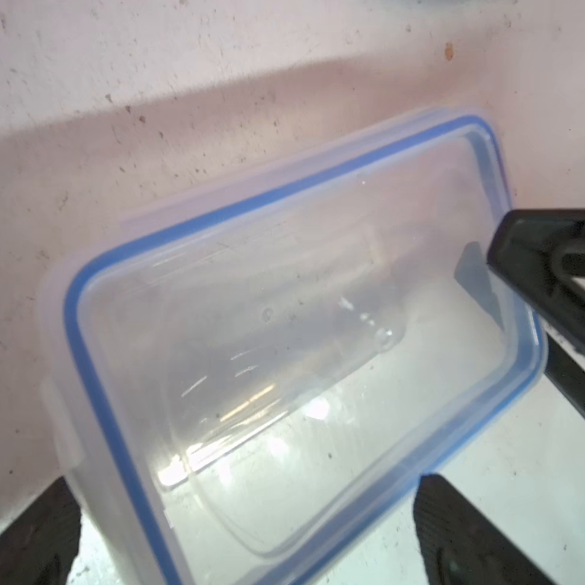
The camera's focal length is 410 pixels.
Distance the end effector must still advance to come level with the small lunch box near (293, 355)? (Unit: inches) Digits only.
2.4
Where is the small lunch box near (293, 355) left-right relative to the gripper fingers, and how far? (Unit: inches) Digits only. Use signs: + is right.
0.7
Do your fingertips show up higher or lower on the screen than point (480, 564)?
higher
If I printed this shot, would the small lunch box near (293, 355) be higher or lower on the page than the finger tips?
higher
